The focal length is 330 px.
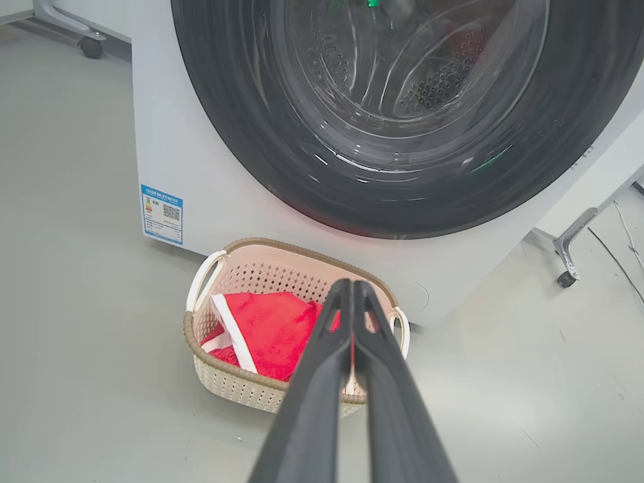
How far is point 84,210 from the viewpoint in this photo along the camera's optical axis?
0.630 metres

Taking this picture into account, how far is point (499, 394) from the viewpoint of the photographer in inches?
24.30

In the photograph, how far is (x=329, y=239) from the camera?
0.530m

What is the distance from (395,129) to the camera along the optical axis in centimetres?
43.5

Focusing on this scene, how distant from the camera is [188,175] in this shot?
0.504 metres

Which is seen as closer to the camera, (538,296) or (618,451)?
(618,451)

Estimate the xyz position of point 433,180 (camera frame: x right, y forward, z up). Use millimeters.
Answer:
(146, 413, 79)

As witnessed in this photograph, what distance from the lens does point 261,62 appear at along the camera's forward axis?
0.381 m

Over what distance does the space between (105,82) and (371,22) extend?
0.904 m

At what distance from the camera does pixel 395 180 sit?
430 mm

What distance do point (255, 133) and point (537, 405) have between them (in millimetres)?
754

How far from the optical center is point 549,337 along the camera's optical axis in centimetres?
80.5

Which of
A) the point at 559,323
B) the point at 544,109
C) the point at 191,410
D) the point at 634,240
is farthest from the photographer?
the point at 634,240

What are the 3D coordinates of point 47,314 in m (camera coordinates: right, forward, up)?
(-0.381, 0.483, -0.102)

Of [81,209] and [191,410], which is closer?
[191,410]

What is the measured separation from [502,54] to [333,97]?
0.661ft

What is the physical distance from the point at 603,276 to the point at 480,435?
1.117 m

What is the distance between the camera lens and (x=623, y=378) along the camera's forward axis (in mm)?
776

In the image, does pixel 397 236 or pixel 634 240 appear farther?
pixel 634 240

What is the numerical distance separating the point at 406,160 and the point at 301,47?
187 mm

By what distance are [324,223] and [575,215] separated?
3.372 feet

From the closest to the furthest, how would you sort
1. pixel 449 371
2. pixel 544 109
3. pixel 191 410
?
1. pixel 544 109
2. pixel 191 410
3. pixel 449 371

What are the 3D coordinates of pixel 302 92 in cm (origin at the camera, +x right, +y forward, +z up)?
(-2.1, 42.1, 18.5)
